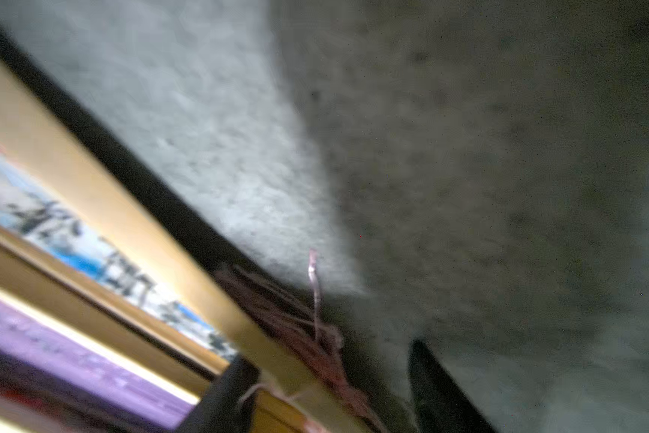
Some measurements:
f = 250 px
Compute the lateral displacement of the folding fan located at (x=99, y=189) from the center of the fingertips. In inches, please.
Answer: 2.1 left
